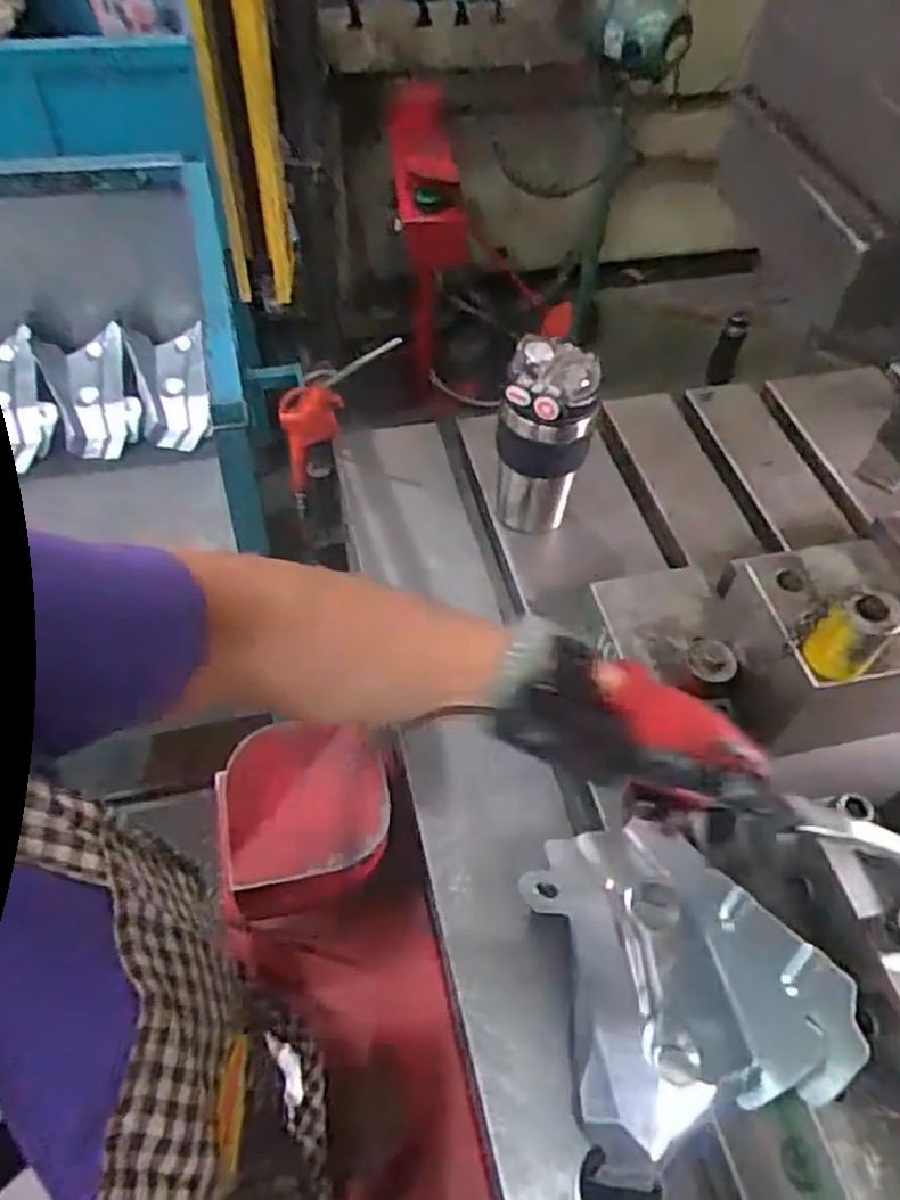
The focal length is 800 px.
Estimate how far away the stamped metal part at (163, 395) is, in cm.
129.0
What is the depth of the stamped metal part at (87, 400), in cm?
127.1
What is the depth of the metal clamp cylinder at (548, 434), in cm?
72.3
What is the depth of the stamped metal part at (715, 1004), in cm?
50.7
